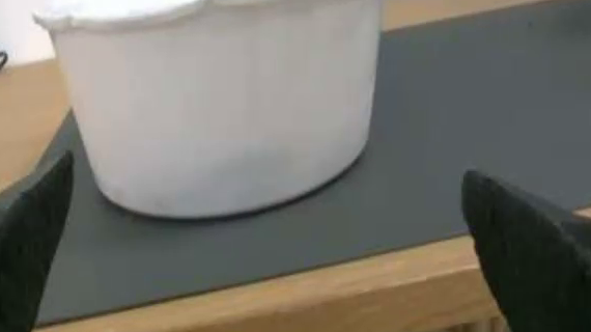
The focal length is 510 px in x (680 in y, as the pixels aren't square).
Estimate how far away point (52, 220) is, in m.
0.121
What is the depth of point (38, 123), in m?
0.538
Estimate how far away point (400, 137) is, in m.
0.371
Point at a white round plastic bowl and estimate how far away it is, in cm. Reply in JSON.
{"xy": [222, 78], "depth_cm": 26.9}
